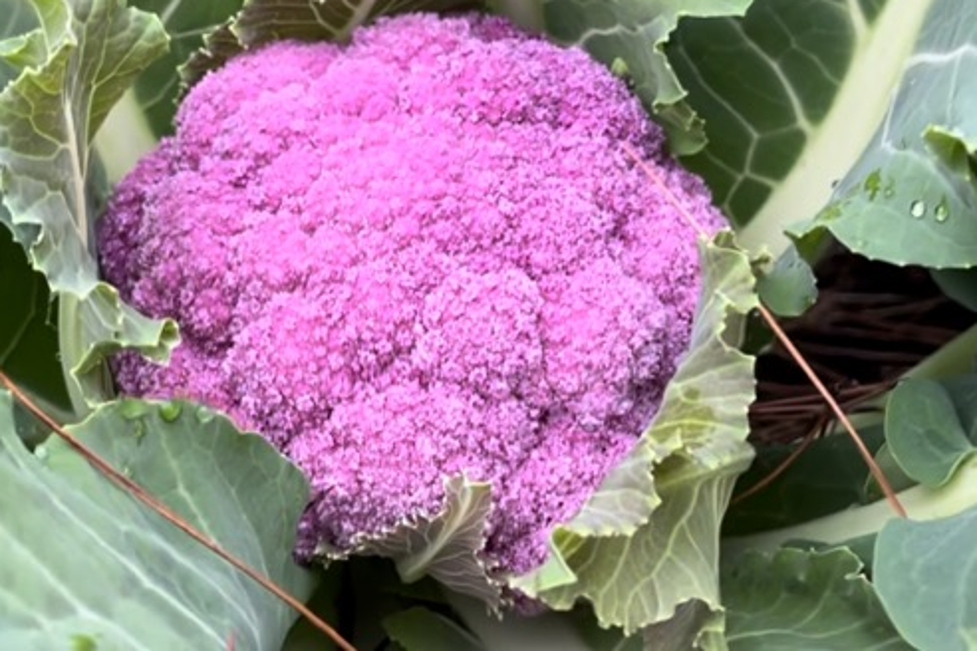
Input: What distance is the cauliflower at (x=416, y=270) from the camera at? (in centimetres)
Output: 60.8 cm
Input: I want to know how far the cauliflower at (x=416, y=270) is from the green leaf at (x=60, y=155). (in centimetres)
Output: 10.0 cm
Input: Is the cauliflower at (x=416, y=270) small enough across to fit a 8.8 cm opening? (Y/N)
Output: N
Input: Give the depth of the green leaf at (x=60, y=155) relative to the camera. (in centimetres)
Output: 59.4 cm
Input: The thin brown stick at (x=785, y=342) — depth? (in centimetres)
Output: 61.4 cm
